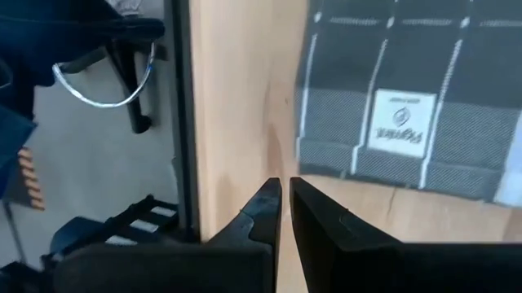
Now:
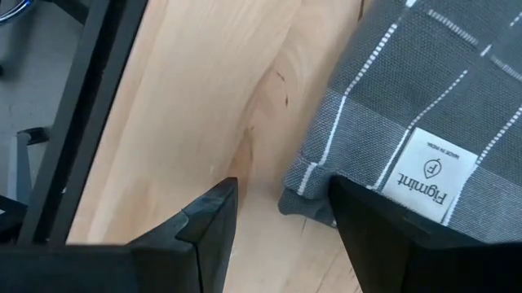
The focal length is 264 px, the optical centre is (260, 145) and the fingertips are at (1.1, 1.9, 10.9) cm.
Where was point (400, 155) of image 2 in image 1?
[372, 115]
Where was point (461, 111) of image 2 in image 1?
[403, 65]
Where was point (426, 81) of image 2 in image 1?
[361, 57]
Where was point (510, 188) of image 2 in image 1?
[480, 110]
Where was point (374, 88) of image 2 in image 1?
[325, 75]
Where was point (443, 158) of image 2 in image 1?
[407, 106]
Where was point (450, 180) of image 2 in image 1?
[419, 121]
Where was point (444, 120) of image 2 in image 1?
[395, 76]
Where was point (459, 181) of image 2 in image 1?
[427, 120]
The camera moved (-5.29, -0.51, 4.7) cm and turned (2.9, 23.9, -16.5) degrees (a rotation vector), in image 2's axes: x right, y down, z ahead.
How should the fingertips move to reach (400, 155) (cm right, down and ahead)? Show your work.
Match in image 1: (372, 115)
Lens distortion: small
With the camera's turn undone = (372, 115) rotated by (-2.9, -23.9, 16.5) degrees = (259, 146)
Disparity in x = 259 − 400 = -141 px
Pixels from centre = 259 − 260 = -1 px
Depth = (focal length × move right − pixels from centre × move ahead) / disparity = (264 × (-5.29) − (-1) × 4.7) / (-141) = (-1396.56 − (-4.7)) / (-141) = -1391.86 / (-141) = 9.9 cm
Right of the camera = (x − centre x) × depth / focal length = (400 − 260) × 9.9 / 264 = 5.2 cm
Down from the camera = (y − centre y) × depth / focal length = (155 − 145) × 9.9 / 264 = 0.4 cm
From the fingertips = (right, down, depth) − fingertips = (5.2, 0.4, 9.9) − (1.1, 1.9, 10.9) = (4.1, -1.5, -1.0) cm
Would the fingertips close on that exact spot? maybe
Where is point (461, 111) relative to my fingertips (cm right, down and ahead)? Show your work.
Match in image 1: (403, 65)
Lens distortion: small
With the camera's turn undone = (403, 65) rotated by (-2.9, -23.9, 16.5) degrees = (294, 112)
Disparity in x = 294 − 461 = -167 px
Pixels from centre = 294 − 260 = 34 px
Depth = (focal length × move right − pixels from centre × move ahead) / disparity = (264 × (-5.29) − 34 × 4.7) / (-167) = (-1396.56 − 159.8) / (-167) = -1556.36 / (-167) = 9.3 cm
Right of the camera = (x − centre x) × depth / focal length = (461 − 260) × 9.3 / 264 = 7.1 cm
Down from the camera = (y − centre y) × depth / focal length = (111 − 145) × 9.3 / 264 = -1.2 cm
From the fingertips = (right, down, depth) − fingertips = (7.1, -1.2, 9.3) − (1.1, 1.9, 10.9) = (6.0, -3.1, -1.6) cm
Would the fingertips close on that exact spot? no
